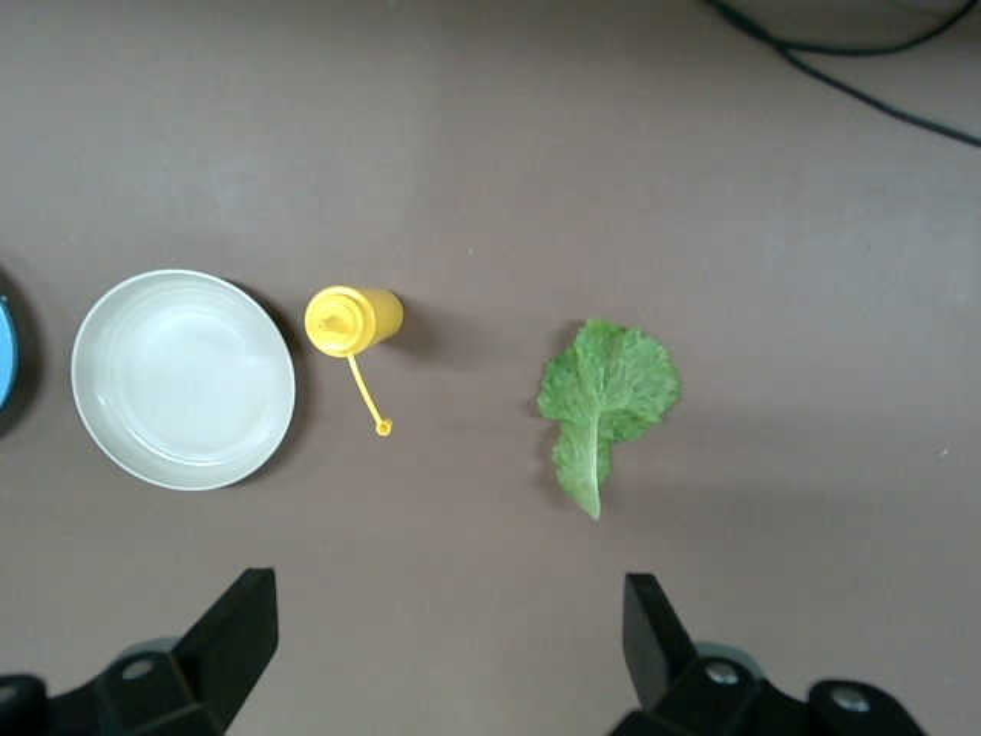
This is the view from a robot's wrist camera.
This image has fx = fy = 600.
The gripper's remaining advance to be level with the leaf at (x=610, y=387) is 36.4 cm.
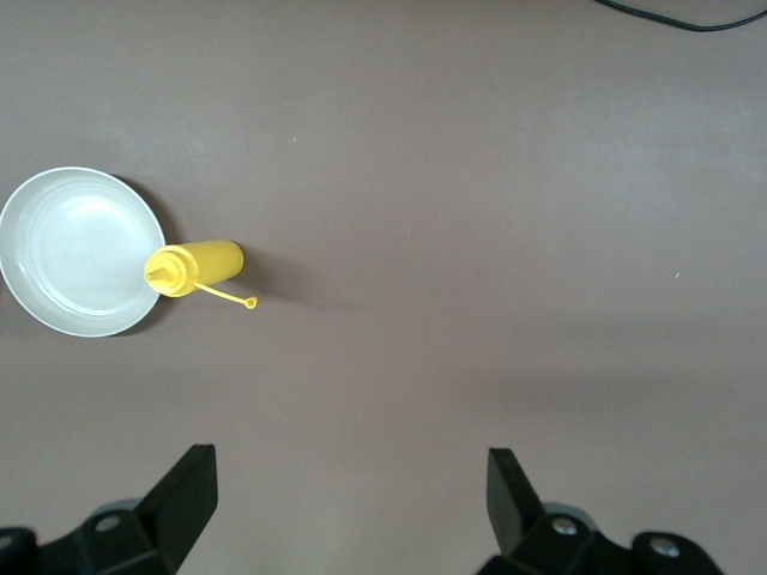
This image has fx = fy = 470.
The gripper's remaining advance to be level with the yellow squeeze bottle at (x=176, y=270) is 25.4 cm.
